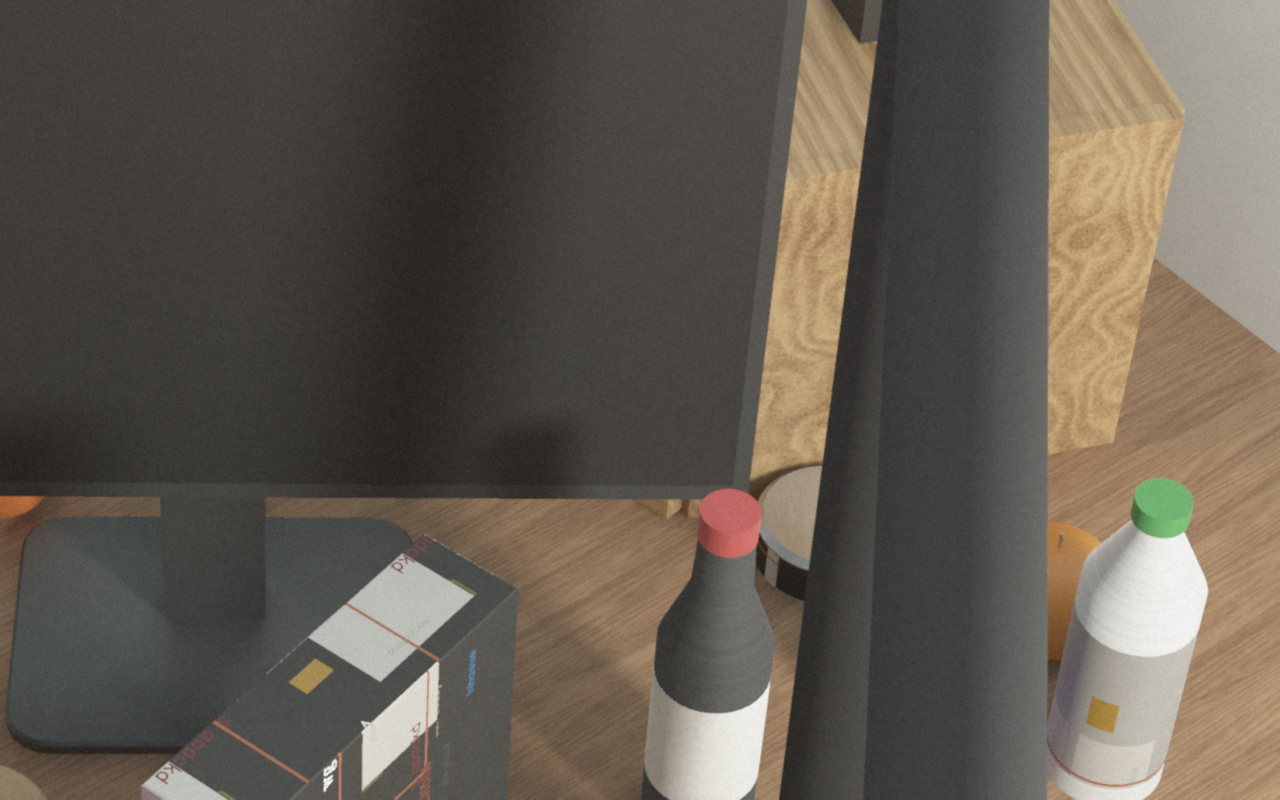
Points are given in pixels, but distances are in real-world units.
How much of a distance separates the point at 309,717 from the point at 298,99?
1.026 feet

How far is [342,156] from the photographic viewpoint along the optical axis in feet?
5.576

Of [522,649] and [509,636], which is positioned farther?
[522,649]

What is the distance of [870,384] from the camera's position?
146.6 cm

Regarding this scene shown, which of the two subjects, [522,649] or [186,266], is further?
[522,649]

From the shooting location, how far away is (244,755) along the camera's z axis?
1522mm

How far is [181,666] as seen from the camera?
1912 millimetres

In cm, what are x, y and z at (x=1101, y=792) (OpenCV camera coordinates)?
(24.8, 21.1, 188.6)

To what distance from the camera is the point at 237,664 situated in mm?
1915

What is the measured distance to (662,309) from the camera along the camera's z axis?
178.1 centimetres

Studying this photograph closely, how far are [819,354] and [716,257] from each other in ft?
0.727

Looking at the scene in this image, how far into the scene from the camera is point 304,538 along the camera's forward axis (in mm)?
1986

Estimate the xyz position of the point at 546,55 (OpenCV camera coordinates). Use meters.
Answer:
(-0.044, -0.163, 1.663)

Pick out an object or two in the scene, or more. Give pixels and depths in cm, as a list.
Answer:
- monitor [355, 303]: 176.7 cm

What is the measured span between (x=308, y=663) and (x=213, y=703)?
34.5cm

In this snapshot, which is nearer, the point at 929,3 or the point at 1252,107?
the point at 929,3

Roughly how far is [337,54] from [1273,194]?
2.268 ft

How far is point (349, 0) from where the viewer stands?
1634mm
